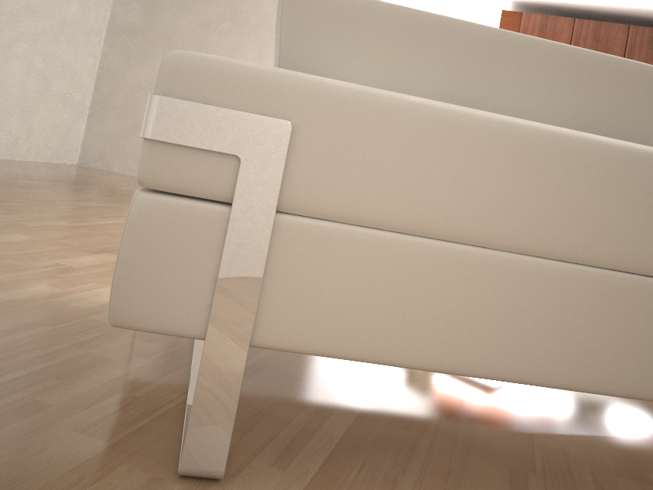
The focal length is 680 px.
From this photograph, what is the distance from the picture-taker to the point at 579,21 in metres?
7.63

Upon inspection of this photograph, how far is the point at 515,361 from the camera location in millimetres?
1052

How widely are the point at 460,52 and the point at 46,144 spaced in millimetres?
5295

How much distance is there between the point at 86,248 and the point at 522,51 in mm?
1792

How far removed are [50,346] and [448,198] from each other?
2.85 feet

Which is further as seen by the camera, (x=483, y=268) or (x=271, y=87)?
(x=483, y=268)

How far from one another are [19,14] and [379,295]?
197 inches

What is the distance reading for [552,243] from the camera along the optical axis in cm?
104

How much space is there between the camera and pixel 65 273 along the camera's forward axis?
2020 mm

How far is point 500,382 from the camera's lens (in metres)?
1.76

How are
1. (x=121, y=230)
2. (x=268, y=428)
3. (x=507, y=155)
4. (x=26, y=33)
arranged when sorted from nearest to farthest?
(x=507, y=155), (x=268, y=428), (x=121, y=230), (x=26, y=33)

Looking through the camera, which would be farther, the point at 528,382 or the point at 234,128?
the point at 528,382

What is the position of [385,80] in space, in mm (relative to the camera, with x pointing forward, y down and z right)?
(1106, -272, 99)

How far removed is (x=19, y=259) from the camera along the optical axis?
2083mm

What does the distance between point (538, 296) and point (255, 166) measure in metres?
0.47

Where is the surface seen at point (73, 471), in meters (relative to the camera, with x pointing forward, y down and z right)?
(0.97, 0.29, -0.33)

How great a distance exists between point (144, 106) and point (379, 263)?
5.38 meters

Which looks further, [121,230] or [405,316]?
[121,230]

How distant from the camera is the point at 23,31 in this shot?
200 inches

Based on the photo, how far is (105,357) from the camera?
55.4 inches

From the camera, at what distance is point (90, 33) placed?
19.1 ft

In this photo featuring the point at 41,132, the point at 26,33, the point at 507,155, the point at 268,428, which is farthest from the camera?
the point at 41,132

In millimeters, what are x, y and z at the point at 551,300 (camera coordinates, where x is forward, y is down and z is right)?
(1047, 82, 339)
